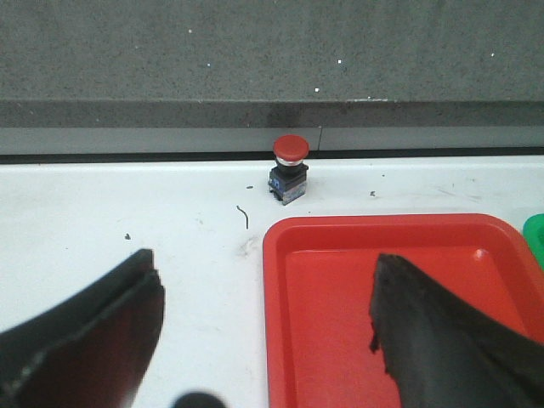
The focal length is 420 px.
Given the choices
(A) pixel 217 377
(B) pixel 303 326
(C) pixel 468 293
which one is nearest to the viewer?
(A) pixel 217 377

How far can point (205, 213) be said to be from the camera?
468mm

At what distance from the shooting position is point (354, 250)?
1.427ft

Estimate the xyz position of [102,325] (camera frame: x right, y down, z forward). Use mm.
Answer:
(-31, 26, 77)

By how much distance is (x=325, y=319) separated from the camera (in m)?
0.38

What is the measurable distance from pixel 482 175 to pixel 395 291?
48.3 centimetres

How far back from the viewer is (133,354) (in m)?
0.09

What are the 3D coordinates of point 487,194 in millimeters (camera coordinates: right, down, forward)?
(255, 11, 499)

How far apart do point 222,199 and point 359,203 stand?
6.30 inches

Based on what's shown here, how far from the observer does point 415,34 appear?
0.57m

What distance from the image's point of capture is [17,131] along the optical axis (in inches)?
19.05

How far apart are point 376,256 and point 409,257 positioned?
0.03m

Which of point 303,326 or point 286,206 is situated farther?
point 286,206

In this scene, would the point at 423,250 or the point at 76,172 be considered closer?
the point at 423,250

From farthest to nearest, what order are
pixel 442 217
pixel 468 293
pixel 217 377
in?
pixel 442 217, pixel 468 293, pixel 217 377

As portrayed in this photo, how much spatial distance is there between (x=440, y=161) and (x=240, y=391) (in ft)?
1.21

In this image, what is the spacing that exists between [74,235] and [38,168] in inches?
4.84

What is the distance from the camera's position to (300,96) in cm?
46.5

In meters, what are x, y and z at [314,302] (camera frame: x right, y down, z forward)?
(0.039, 0.111, 0.394)

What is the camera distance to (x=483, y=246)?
0.44 metres

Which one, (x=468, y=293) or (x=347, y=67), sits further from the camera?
(x=347, y=67)

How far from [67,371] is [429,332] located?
0.218 feet

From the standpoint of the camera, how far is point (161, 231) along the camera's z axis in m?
0.45
